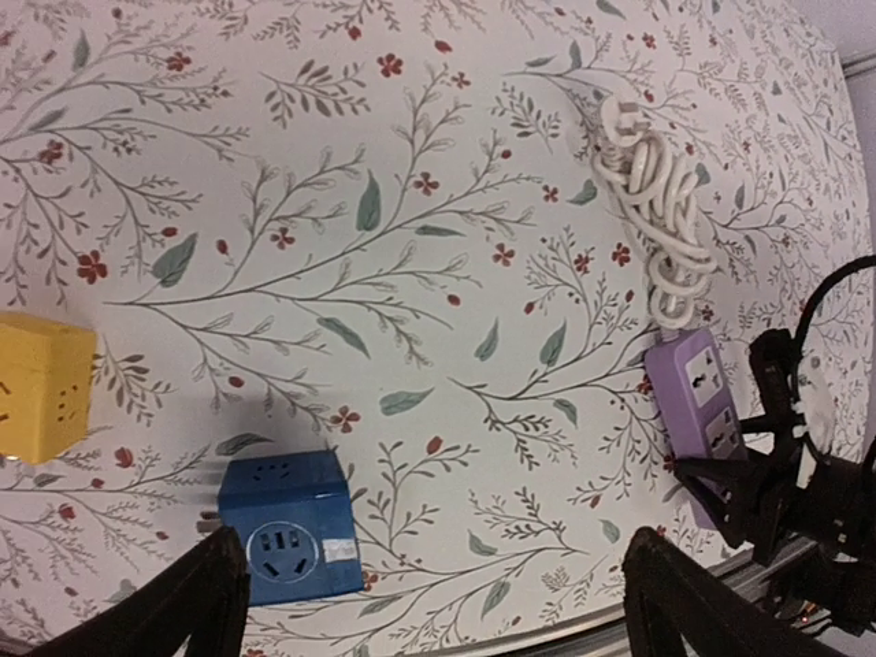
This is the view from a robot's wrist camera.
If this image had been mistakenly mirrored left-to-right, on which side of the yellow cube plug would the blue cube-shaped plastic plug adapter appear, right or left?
left
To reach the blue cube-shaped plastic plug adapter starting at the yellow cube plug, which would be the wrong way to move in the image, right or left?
left
